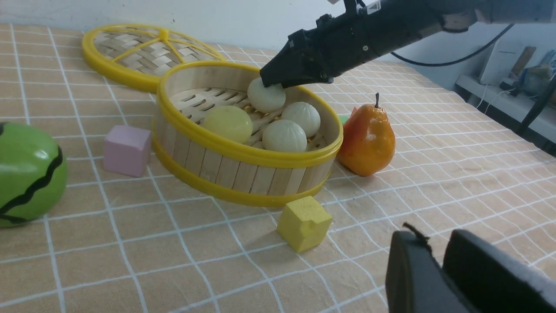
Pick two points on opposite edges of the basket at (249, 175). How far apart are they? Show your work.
Real span ≈ 20.2 cm
Edges: (157, 101), (330, 169)
Span in pixels = √((330 - 157)² + (169 - 101)²) = 186 px
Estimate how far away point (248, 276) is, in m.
0.32
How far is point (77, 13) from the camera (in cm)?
62.7
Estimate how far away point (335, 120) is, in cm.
49.2
